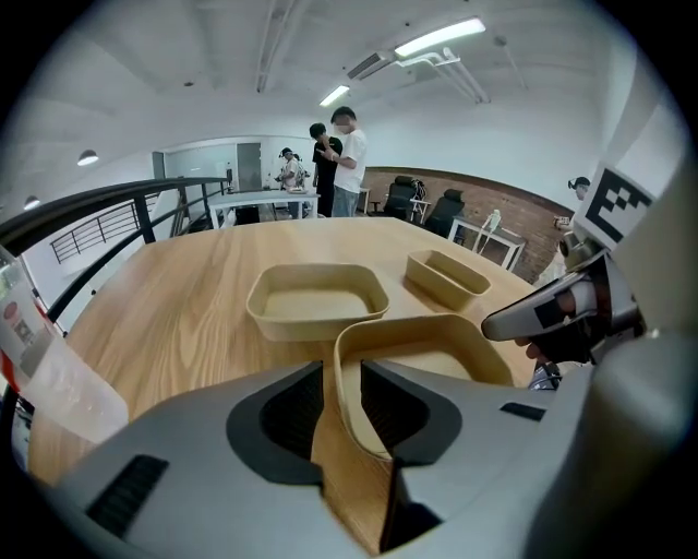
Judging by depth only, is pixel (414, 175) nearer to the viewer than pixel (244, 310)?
no
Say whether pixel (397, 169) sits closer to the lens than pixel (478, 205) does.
no
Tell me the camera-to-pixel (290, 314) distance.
~0.21 m
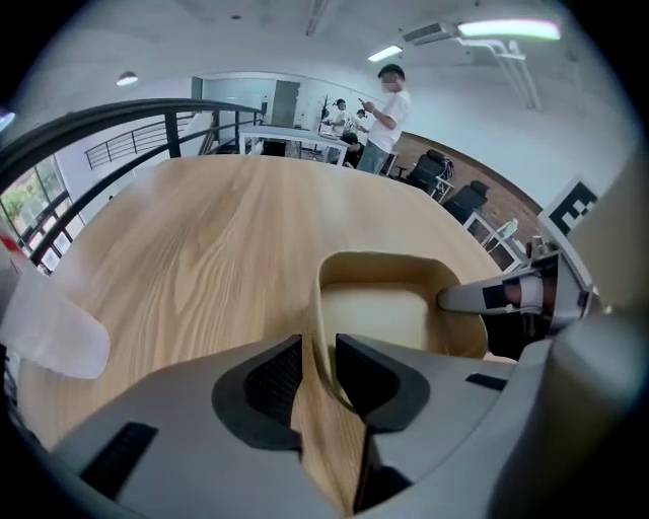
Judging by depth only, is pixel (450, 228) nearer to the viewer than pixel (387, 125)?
yes
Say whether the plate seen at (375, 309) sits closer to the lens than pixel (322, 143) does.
yes
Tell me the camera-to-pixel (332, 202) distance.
~0.31 m
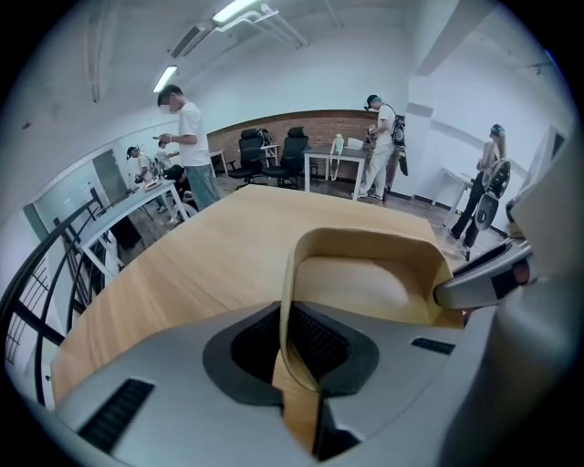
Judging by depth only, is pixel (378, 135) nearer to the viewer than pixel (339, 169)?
yes
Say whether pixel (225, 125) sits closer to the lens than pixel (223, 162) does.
yes
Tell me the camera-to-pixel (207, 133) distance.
~3.19 m
